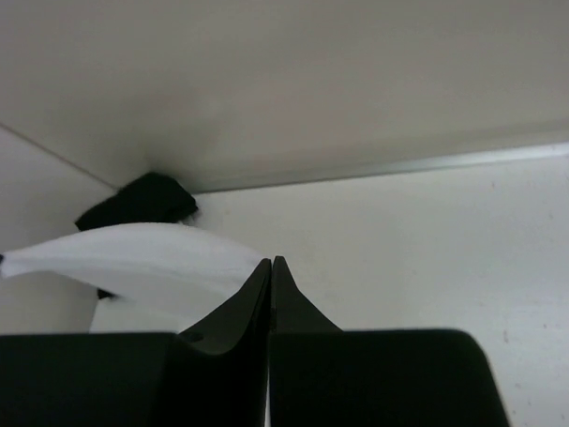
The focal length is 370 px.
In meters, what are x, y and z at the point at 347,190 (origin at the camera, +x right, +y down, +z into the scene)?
(0.108, -0.040, 0.633)

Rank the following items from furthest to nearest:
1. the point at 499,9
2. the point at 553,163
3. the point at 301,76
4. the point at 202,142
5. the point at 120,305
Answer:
the point at 120,305
the point at 202,142
the point at 553,163
the point at 301,76
the point at 499,9

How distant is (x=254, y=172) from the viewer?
727 mm

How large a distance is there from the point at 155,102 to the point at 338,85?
0.282m

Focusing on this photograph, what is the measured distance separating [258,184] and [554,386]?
543 mm

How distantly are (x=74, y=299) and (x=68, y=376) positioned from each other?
94.8 centimetres

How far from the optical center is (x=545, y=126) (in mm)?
478

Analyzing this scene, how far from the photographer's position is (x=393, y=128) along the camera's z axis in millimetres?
533

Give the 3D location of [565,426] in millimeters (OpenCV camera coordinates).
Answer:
(308, 233, 396)

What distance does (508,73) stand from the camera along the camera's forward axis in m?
0.406

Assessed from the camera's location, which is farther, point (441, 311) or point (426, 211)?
point (426, 211)

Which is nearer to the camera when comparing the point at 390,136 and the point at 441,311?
the point at 441,311

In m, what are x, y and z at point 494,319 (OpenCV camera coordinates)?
(0.268, 0.135, 0.464)

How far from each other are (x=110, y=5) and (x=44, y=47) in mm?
149

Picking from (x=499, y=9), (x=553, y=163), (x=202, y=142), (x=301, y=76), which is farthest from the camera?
(x=202, y=142)

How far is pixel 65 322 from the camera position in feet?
2.669

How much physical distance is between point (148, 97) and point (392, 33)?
0.358 metres

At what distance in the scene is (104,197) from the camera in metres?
0.926

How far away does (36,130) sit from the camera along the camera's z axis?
2.343ft

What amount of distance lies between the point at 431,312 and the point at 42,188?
0.802 metres

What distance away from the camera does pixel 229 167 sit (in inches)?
28.60

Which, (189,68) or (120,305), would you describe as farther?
(120,305)

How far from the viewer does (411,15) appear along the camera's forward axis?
0.359 metres
